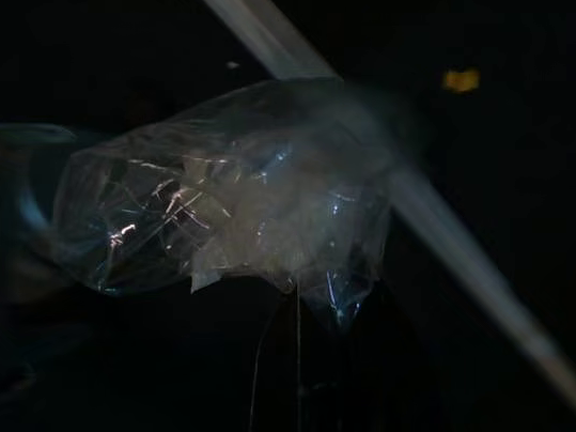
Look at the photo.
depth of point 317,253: 89 millimeters
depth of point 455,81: 617 millimeters
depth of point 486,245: 677 millimeters
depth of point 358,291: 85 millimeters
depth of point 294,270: 89 millimeters
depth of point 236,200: 100 millimeters
